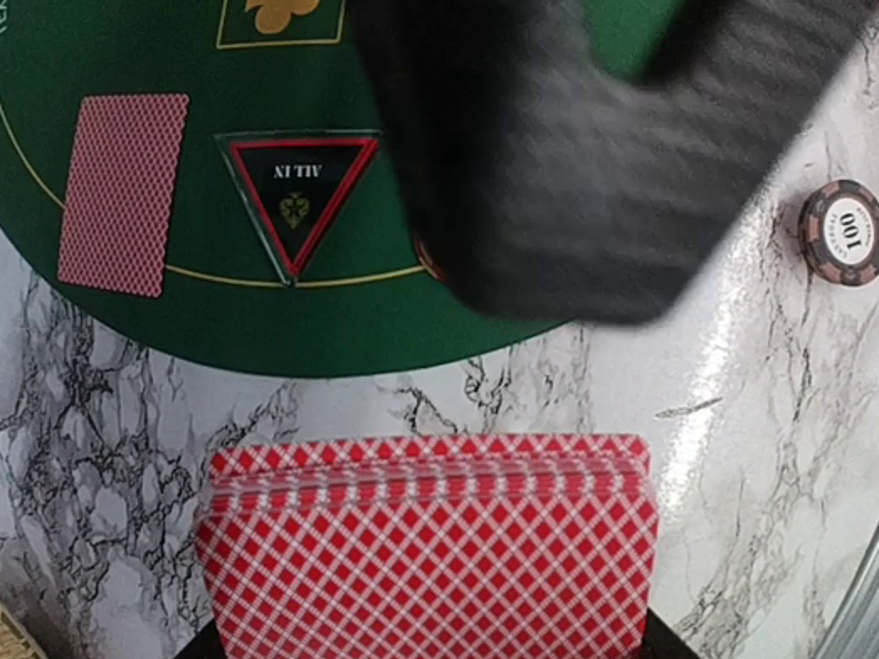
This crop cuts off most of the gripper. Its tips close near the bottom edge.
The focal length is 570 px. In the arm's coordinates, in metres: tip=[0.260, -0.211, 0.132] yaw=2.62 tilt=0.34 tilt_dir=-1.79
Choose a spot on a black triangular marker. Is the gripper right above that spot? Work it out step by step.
Black triangular marker: pixel (296, 179)
Going straight down, the gripper lands at: (434, 627)
Offset right in the picture: about -0.063 m
Offset up in the picture: about 0.100 m
Picture right, in the arm's axes = (cos(yaw), sin(yaw)) = (cos(2.62), sin(2.62)) = (-0.867, 0.498)
Picture up, in the arm's axes = (-sin(yaw), cos(yaw)) = (-0.498, -0.867)
Move = offset right * picture right + offset up * picture up = -0.063 * (-0.867, 0.498) + 0.100 * (-0.498, -0.867) = (0.005, -0.118) m
New position = tip + move = (0.260, -0.211) + (0.005, -0.118) = (0.265, -0.329) m
Distance to move = sqrt(0.005^2 + (-0.118)^2) = 0.118 m
Lined up (within 0.02 m)? 0.118 >= 0.02, so no
